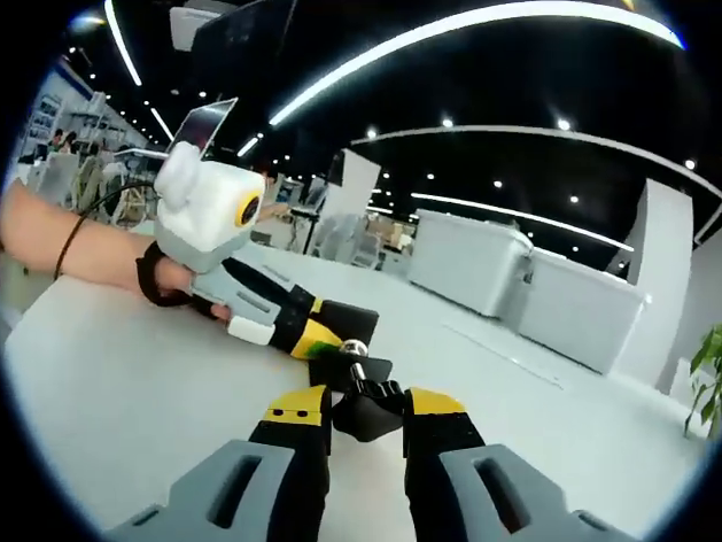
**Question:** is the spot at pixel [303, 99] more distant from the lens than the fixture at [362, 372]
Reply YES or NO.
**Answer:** YES.

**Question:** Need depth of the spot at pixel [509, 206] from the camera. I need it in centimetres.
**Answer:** Maybe 442.4cm.

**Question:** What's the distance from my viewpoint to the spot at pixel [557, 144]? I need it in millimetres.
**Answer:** Close to 2132mm.

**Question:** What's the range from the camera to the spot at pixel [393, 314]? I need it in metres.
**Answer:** I'd estimate 0.415m.

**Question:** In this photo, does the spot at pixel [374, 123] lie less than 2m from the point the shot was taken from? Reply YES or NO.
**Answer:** NO.

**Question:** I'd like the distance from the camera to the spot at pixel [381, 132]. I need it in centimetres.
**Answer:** About 387.4cm.

